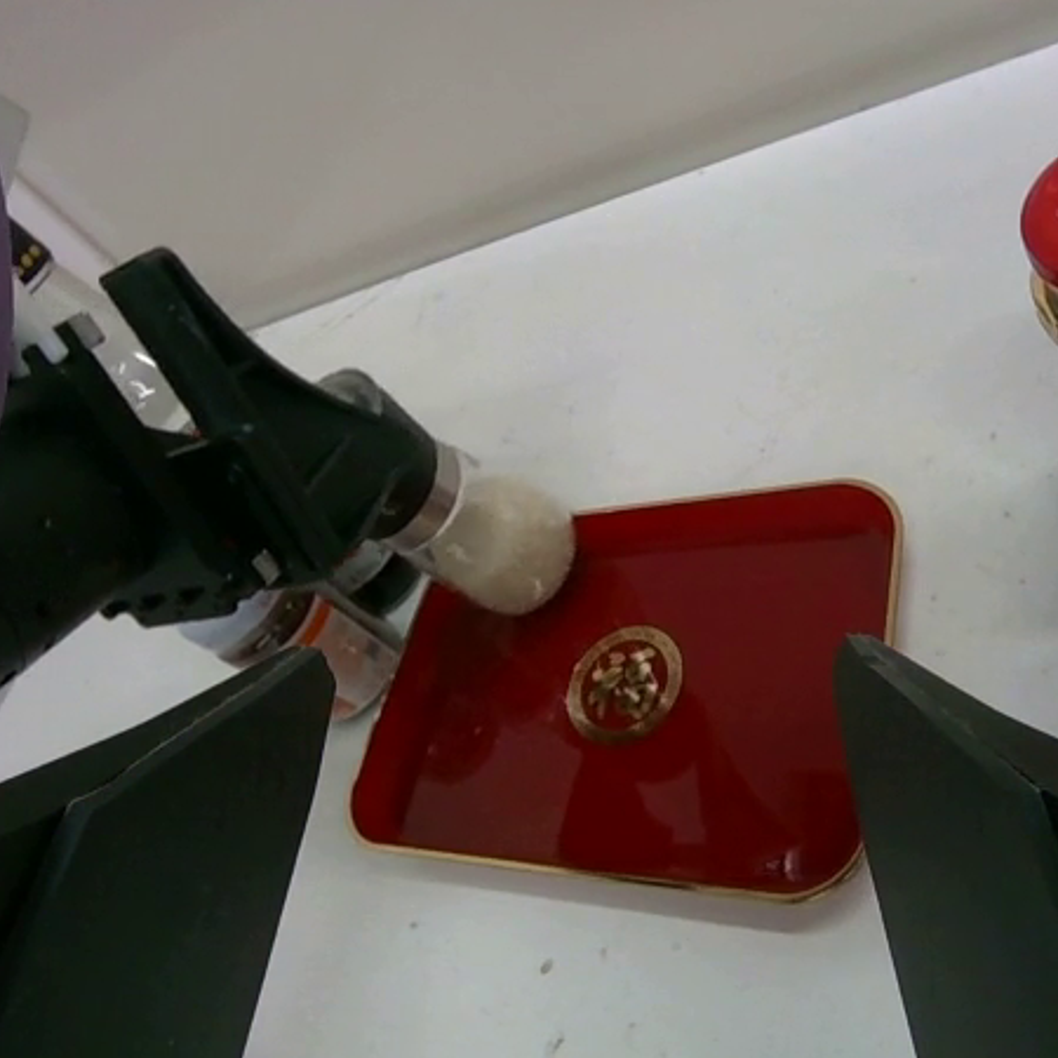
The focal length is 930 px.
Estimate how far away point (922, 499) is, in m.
0.376
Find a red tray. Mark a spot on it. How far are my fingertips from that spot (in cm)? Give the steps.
Where the fingertips would meet: pixel (579, 662), depth ≈ 14.9 cm
Red tray: pixel (556, 739), depth ≈ 39.9 cm
Forward = object depth − fingertip depth = 39.9 − 14.9 = 25.0 cm
Right of the fingertips ≈ -1.8 cm
Down from the fingertips ≈ 6.6 cm
Total distance = √(forward² + right² + down²) = √(25.0² + (-1.8)² + 6.6²) = 25.9 cm
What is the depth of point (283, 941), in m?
0.413
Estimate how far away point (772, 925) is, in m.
0.311
